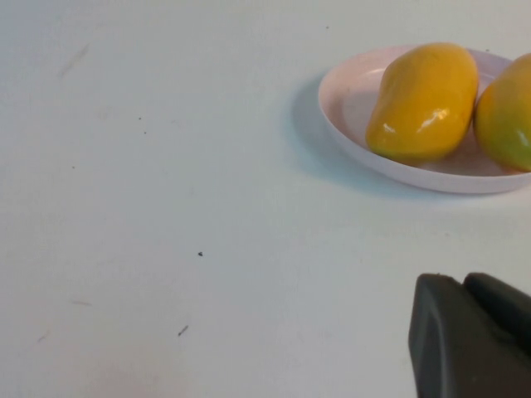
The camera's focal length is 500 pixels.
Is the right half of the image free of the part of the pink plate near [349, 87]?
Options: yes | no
no
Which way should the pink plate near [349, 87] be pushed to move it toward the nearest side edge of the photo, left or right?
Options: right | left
right
